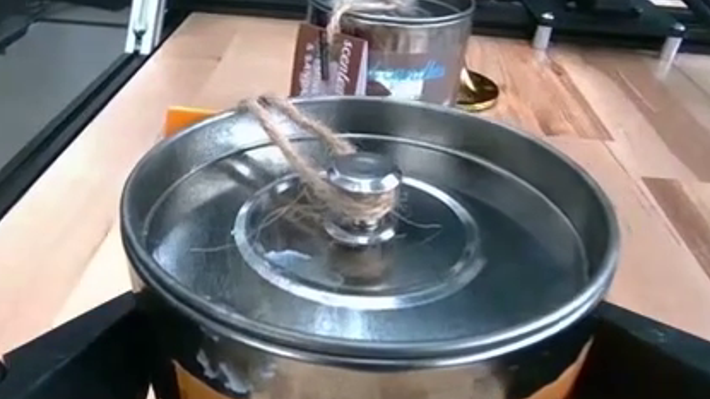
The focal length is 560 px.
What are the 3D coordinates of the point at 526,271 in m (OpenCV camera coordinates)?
(0.026, 0.011, 0.088)

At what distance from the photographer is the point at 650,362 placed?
82mm

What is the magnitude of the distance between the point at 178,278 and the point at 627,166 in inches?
12.31

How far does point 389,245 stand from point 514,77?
14.62 inches

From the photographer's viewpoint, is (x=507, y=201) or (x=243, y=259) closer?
(x=243, y=259)

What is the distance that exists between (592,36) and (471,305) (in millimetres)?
483

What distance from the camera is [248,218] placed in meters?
0.093

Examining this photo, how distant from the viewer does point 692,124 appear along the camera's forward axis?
386 millimetres

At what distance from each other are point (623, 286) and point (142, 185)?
0.716 ft

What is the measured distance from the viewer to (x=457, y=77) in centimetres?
25.9

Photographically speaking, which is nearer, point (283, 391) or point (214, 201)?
point (283, 391)

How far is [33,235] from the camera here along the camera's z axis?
23.3 cm

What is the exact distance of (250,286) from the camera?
79 millimetres

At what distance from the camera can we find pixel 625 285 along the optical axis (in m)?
0.245

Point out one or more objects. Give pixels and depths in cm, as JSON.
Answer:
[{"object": "brown label", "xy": [346, 65], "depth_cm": 22.8}]

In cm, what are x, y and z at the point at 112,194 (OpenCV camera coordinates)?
(-12.0, -0.3, 26.4)

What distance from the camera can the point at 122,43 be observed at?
0.421 m

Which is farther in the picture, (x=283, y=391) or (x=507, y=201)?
(x=507, y=201)
